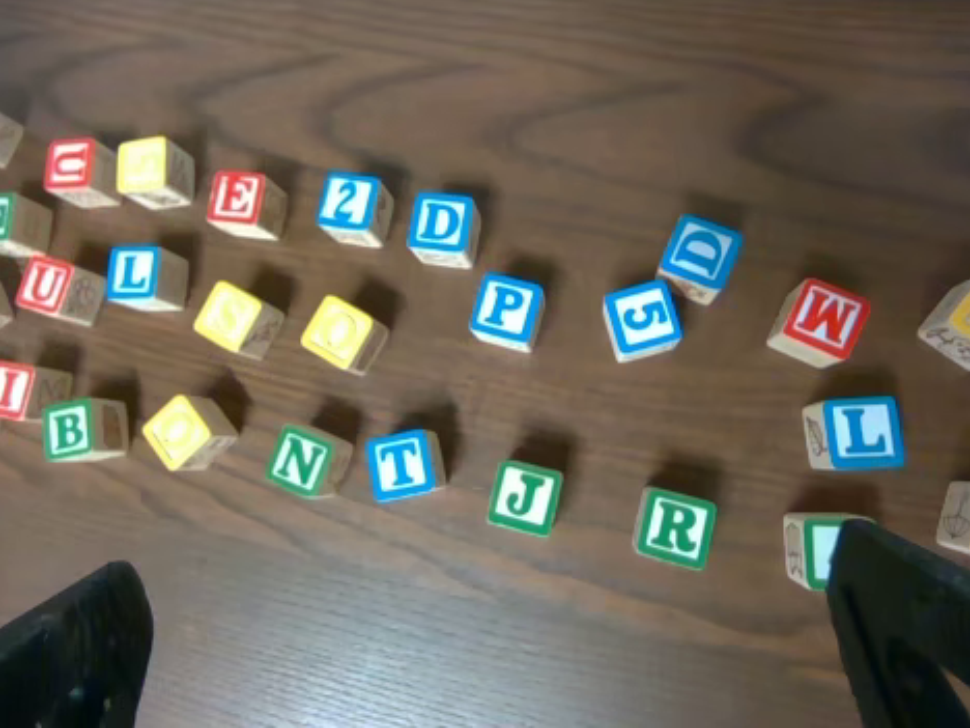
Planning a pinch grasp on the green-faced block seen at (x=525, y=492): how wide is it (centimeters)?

Approximately 3.1 cm.

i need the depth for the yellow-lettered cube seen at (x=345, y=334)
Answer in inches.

The camera is 13.4 in from the yellow-lettered cube seen at (x=345, y=334).

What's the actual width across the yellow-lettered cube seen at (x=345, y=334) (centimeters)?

I'd say 3.8 cm.

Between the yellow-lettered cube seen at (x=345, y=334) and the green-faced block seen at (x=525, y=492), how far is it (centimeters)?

Estimated: 11.9 cm.

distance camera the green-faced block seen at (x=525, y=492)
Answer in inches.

Somewhere near 12.3 in.

